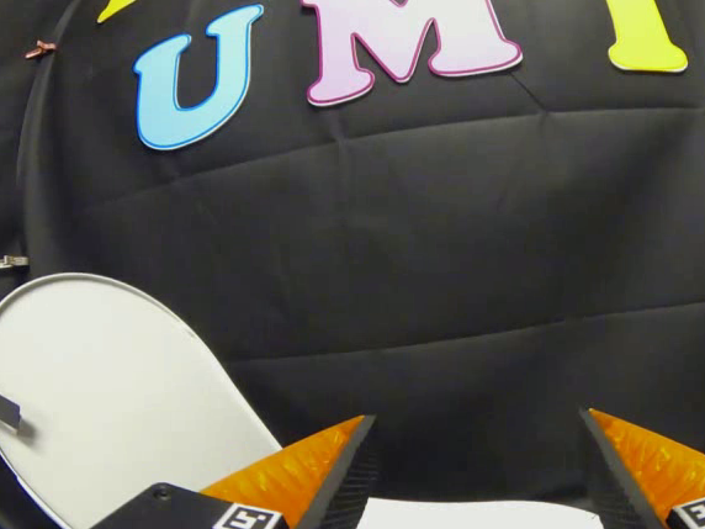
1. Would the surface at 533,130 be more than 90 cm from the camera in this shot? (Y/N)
N.
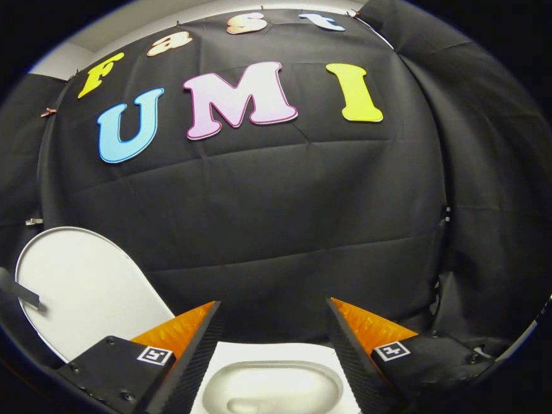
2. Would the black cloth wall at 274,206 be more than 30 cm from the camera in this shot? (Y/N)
Y.
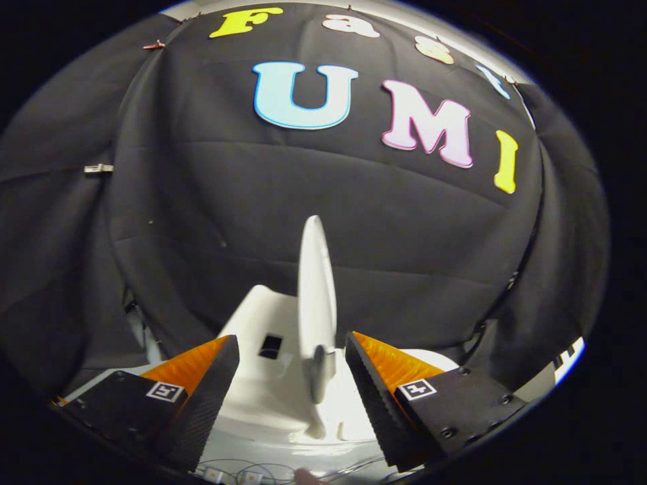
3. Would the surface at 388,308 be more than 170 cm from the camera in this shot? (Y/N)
N.
